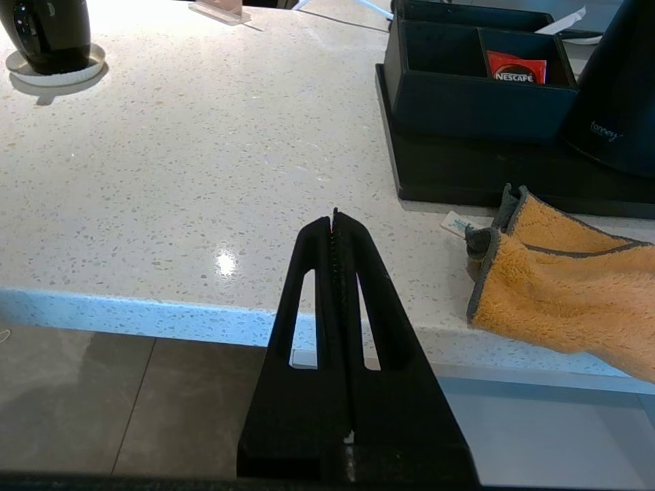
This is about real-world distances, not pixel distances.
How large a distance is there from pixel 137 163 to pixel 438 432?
36.0 centimetres

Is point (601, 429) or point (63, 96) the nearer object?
point (63, 96)

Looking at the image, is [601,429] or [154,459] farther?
[154,459]

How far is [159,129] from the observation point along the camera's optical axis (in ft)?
1.324

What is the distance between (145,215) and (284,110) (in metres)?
0.195

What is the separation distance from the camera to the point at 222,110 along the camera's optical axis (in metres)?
0.438

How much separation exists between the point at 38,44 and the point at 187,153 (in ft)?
0.680

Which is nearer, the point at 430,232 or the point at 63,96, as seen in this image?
the point at 430,232

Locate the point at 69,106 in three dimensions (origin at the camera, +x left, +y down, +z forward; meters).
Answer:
(0.258, -0.139, 0.418)

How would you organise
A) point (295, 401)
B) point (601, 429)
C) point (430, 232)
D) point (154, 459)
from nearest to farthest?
point (295, 401)
point (430, 232)
point (601, 429)
point (154, 459)

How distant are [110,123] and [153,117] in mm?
41

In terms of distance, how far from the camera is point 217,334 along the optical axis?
11.09 inches

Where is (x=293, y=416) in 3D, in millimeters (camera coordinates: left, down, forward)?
(6, 29, 73)

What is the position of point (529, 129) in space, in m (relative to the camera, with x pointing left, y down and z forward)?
(-0.189, -0.109, 0.427)

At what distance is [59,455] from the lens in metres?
0.923

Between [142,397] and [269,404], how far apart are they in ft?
3.603

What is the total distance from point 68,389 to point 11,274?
36.25 inches

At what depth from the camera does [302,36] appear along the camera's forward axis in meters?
0.596

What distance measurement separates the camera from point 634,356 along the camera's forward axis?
26.7cm

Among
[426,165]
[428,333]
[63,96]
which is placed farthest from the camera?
[63,96]

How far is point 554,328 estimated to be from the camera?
272 mm

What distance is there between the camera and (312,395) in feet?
0.253

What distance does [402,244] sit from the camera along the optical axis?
324 millimetres
